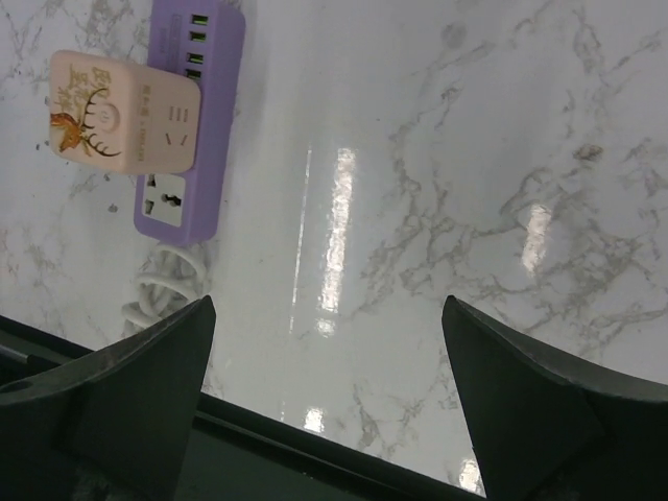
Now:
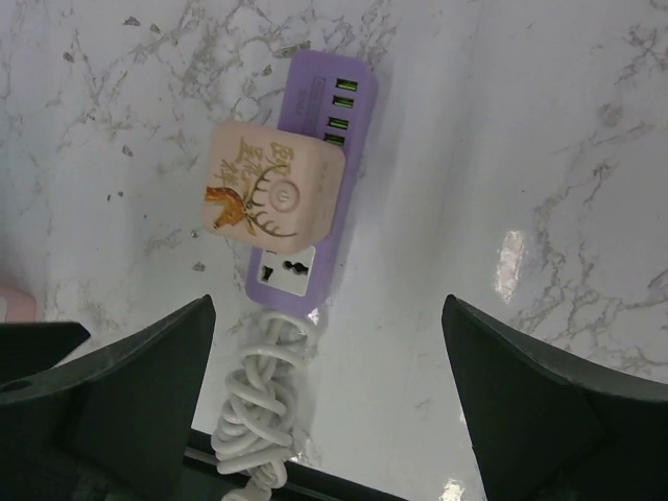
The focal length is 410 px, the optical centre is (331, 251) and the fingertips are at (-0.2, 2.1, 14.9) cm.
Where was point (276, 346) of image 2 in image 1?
[171, 278]
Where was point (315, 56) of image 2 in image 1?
out of view
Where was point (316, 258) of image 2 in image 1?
[187, 189]
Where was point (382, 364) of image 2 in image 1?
[266, 297]
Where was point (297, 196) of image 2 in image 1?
[117, 117]
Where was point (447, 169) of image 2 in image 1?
[310, 102]
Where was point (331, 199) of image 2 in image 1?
[177, 128]
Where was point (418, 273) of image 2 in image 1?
[293, 208]
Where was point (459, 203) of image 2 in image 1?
[323, 135]
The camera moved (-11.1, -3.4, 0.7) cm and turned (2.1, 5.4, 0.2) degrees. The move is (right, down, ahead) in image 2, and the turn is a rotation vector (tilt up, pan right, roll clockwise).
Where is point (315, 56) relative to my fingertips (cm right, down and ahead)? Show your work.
In image 1: out of view, so can't triangulate
Estimated depth: about 23.3 cm
Right of the camera = (x - centre x) * depth / focal length = (315 - 331) * 23.3 / 410 = -0.9 cm
Down from the camera = (y - centre y) * depth / focal length = (56 - 251) * 23.3 / 410 = -11.1 cm
Offset = (right, down, depth) - fingertips = (-0.9, -11.1, 23.3) - (-0.2, 2.1, 14.9) = (-0.7, -13.2, 8.4) cm
Would the fingertips close on that exact spot? no
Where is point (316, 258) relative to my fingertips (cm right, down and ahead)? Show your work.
In image 1: (187, 189)
Lens distortion: small
Corrected for the turn = (187, 189) rotated by (-2.1, -5.4, -0.2) degrees = (143, 203)
Parallax in x = 143 - 316 = -173 px
Pixels from centre = 143 - 331 = -188 px
Depth = (focal length * move right - pixels from centre * move ahead) / parallax = (410 * (-11.1) - (-188) * 0.7) / (-173) = (-4551 - (-131.6)) / (-173) = -4419.4 / (-173) = 25.5 cm
Right of the camera = (x - centre x) * depth / focal length = (316 - 331) * 25.5 / 410 = -0.9 cm
Down from the camera = (y - centre y) * depth / focal length = (258 - 251) * 25.5 / 410 = 0.4 cm
Offset = (right, down, depth) - fingertips = (-0.9, 0.4, 25.5) - (-0.2, 2.1, 14.9) = (-0.7, -1.7, 10.6) cm
Would the fingertips close on that exact spot? no
